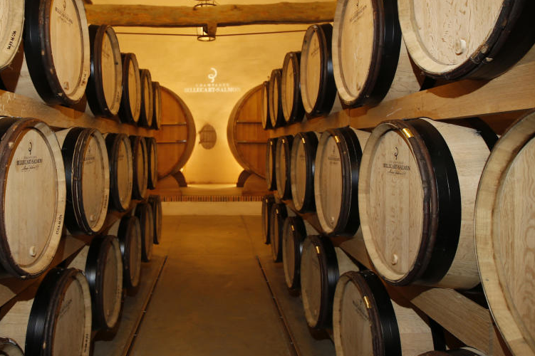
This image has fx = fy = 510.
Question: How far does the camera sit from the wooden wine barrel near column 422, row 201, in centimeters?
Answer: 169.2 cm.

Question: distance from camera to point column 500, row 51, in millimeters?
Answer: I'd say 1456 mm.

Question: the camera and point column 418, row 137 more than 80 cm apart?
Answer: yes

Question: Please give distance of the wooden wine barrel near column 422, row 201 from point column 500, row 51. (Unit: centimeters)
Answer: Roughly 52.9 cm in a straight line.

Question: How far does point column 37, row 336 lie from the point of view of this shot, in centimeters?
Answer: About 205.0 cm.

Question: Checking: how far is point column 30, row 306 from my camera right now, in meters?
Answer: Somewhere near 2.141 m.

